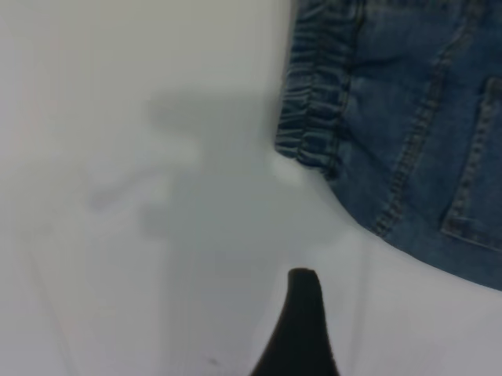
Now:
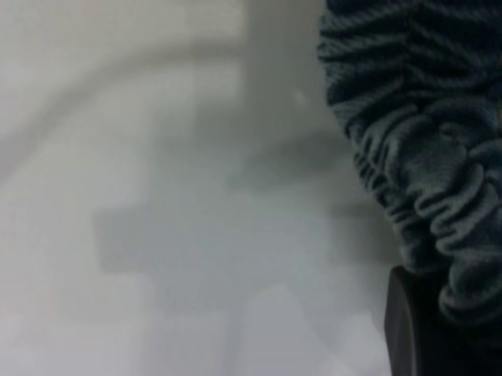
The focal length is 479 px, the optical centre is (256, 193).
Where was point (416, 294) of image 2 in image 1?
on the gripper
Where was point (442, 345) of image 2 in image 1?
on the gripper
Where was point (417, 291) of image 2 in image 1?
on the gripper
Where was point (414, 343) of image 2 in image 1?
on the gripper
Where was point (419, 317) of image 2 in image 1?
on the gripper
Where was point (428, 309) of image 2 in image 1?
on the gripper
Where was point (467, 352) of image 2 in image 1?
on the gripper
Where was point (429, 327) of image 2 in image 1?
on the gripper
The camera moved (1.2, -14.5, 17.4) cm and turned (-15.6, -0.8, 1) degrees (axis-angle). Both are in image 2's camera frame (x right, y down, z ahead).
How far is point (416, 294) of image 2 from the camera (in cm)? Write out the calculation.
Match in image 1: it moves with the camera, so can't triangulate
Depth ≈ 11.1 cm
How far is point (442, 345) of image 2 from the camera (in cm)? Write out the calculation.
Match in image 1: it moves with the camera, so can't triangulate
Depth ≈ 9.2 cm
